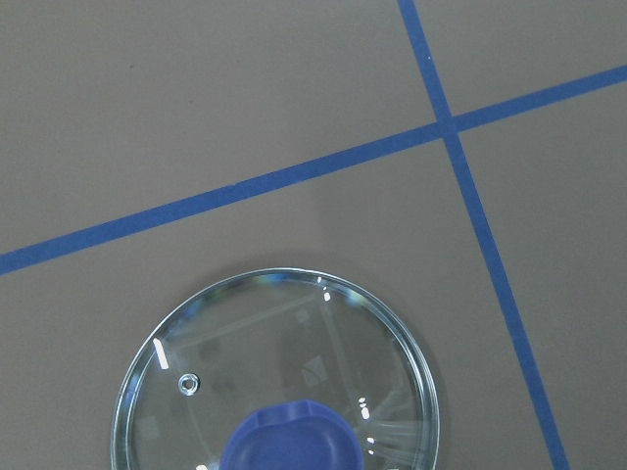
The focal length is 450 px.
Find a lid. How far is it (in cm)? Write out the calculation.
Location: (284, 367)
Endpoints: (129, 369), (427, 369)
Size in pixels = 427 - 129 = 298 px
True size ≈ 16.3 cm
Distance = focal length · true size / size in pixels = 450 · 16.3 / 298 = 24.6 cm
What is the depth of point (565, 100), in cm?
28.8
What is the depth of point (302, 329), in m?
0.26
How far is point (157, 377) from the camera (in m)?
0.24
